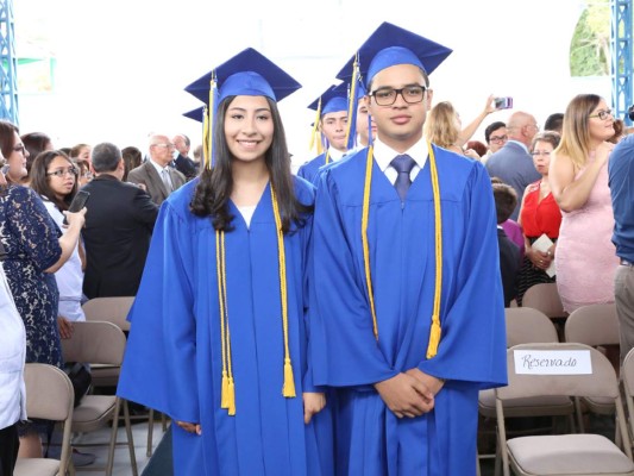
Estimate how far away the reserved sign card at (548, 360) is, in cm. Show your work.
Edges: (513, 362), (591, 362)
True size ≈ 30.2 cm
Apparent size = 591 - 513 = 78 px
Focal length ≈ 900 px
Distance from the camera = focal length * true size / apparent size = 900 * 30.2 / 78 = 348.5 cm
